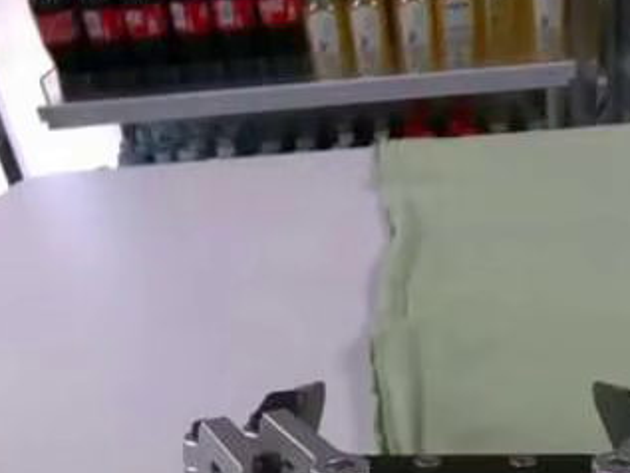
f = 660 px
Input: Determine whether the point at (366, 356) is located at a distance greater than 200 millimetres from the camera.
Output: Yes
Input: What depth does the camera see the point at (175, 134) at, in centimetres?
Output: ~138.7 centimetres
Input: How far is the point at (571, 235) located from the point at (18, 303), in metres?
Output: ~0.346 metres
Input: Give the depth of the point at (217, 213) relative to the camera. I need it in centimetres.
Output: ~51.0 centimetres
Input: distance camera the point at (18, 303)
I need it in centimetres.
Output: ~43.4 centimetres
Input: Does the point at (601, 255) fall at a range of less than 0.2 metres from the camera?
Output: No
